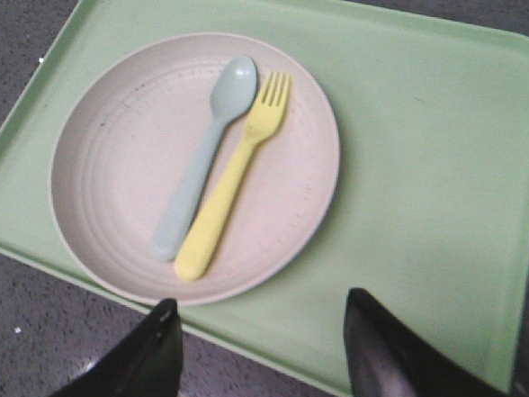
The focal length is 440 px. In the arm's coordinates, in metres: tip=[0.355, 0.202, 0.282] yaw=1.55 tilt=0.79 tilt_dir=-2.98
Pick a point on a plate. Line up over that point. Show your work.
Plate: pixel (130, 137)
Spot straight below the gripper: (320, 369)
Gap right in the image ≈ -0.134 m
Gap up in the image ≈ 0.170 m
Image right, in the arm's axes = (cos(yaw), sin(yaw)) = (cos(1.55), sin(1.55)) = (0.021, 1.000)
Image up, in the arm's axes = (-sin(yaw), cos(yaw)) = (-1.000, 0.021)
Move = gap right × image right + gap up × image up = -0.134 × (0.021, 1.000) + 0.170 × (-1.000, 0.021) = (-0.173, -0.130) m
Target = tip + move = (0.355, 0.202) + (-0.173, -0.130) = (0.182, 0.072) m
Length of the move = √((-0.173)² + (-0.130)²) = 0.216 m
Already lined up (within 0.02 m)? 0.216 ≥ 0.02, so no
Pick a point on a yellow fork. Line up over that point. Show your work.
Yellow fork: pixel (265, 114)
Spot straight below the gripper: (320, 369)
Gap right in the image ≈ -0.027 m
Gap up in the image ≈ 0.176 m
Image right, in the arm's axes = (cos(yaw), sin(yaw)) = (cos(1.55), sin(1.55)) = (0.021, 1.000)
Image up, in the arm's axes = (-sin(yaw), cos(yaw)) = (-1.000, 0.021)
Move = gap right × image right + gap up × image up = -0.027 × (0.021, 1.000) + 0.176 × (-1.000, 0.021) = (-0.177, -0.023) m
Target = tip + move = (0.355, 0.202) + (-0.177, -0.023) = (0.178, 0.179) m
Length of the move = √((-0.177)² + (-0.023)²) = 0.178 m
Already lined up (within 0.02 m)? 0.178 ≥ 0.02, so no
